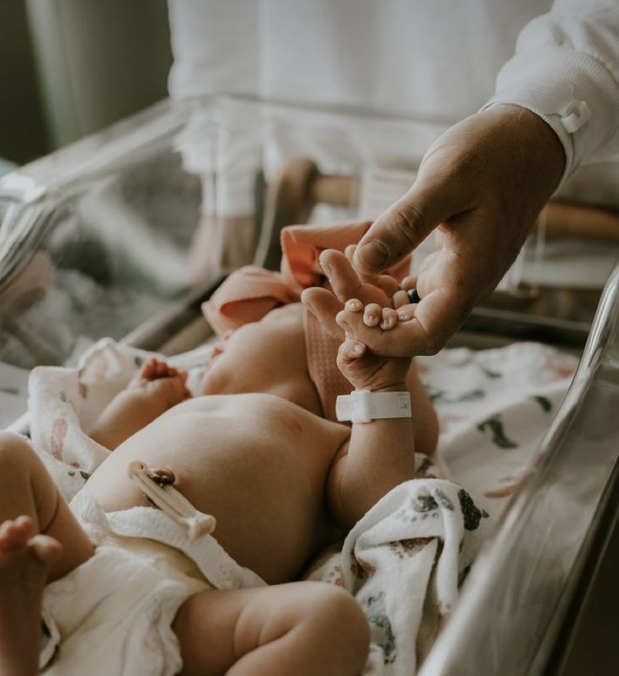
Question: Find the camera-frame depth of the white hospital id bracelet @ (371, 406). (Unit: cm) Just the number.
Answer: 68.6

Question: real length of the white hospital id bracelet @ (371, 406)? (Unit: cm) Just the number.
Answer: 3.8

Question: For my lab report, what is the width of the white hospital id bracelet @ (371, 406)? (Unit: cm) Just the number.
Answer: 1.5

